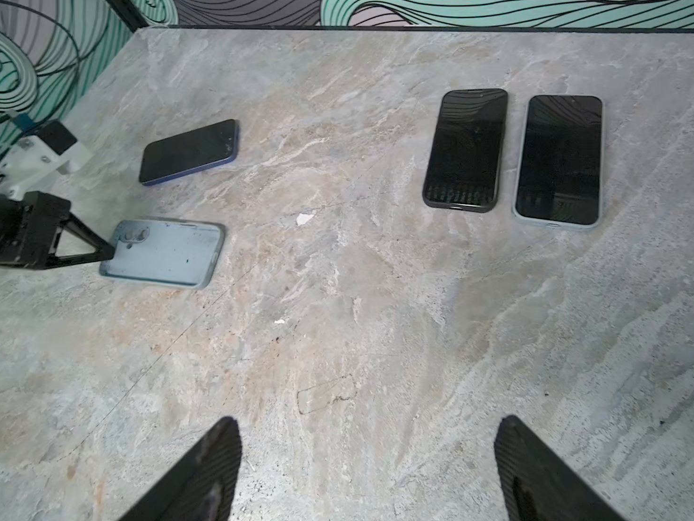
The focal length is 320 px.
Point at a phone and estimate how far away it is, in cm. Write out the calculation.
Pixel: (189, 151)
Edge pixels: (140, 167), (238, 138)
Size in the image = sqrt((238 - 140)^2 + (167 - 138)^2) = 102 px
True size: about 15.3 cm
Depth = focal length * true size / size in the image = 320 * 15.3 / 102 = 48.0 cm
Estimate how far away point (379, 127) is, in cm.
39.9
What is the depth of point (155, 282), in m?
0.378
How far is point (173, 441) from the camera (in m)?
0.297
